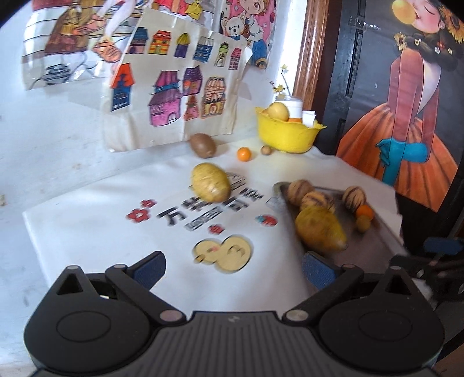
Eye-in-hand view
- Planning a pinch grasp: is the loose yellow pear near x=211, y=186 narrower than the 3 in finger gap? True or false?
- true
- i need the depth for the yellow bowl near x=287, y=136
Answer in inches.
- 21.6 in
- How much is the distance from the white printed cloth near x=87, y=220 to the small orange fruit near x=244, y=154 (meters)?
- 0.355 m
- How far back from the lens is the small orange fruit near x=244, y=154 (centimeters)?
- 48.3 cm
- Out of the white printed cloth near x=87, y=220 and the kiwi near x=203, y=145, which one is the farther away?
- the kiwi
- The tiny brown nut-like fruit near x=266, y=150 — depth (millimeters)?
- 552 mm
